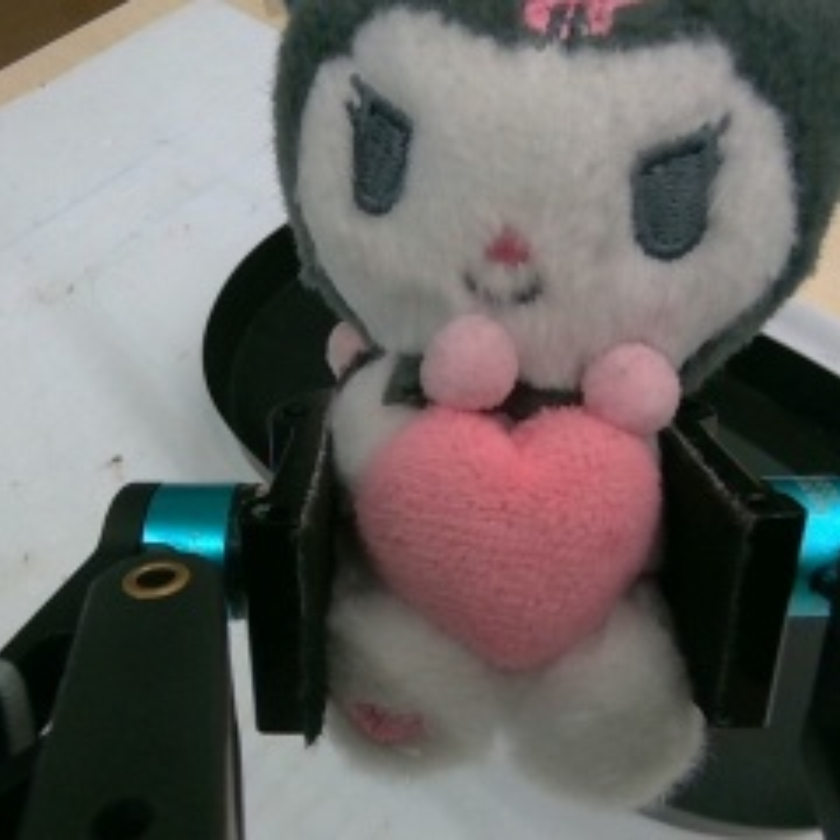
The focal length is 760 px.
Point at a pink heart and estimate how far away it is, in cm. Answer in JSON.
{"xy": [505, 512], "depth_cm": 7.5}
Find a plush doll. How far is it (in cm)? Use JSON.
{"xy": [561, 159], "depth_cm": 7.0}
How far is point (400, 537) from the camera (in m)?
0.08
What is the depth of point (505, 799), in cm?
22.5
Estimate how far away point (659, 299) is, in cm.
7.7
